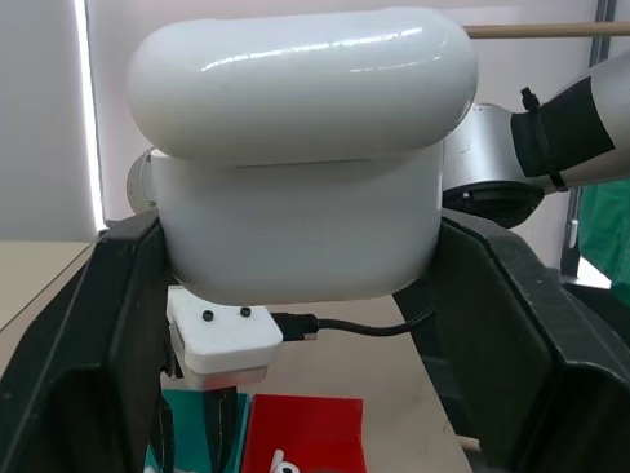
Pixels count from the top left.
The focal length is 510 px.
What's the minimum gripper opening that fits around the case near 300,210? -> Approx. 4.9 centimetres.
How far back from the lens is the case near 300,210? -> Approx. 8.6 centimetres.
